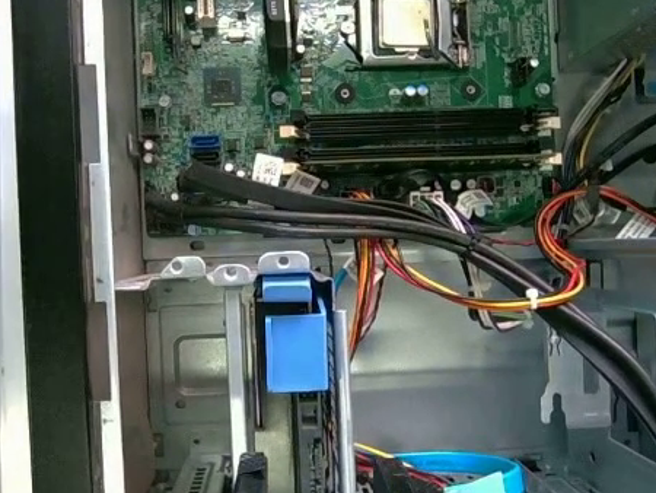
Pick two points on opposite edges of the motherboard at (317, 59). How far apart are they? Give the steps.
Actual size ≈ 24.2 cm
Opposite edges: (139, 59), (550, 59)
Size in pixels = 550 − 139 = 411 px
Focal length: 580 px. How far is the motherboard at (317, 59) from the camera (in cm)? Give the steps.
Depth = focal length × actual size ÷ size in pixels = 580 × 24.2 ÷ 411 = 34.2 cm
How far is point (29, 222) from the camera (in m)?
0.177
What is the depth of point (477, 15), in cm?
33.9
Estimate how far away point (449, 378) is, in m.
0.354
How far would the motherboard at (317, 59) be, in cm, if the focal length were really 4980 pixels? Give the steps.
Depth = focal length × actual size ÷ size in pixels = 4980 × 24.2 ÷ 411 = 293.2 cm
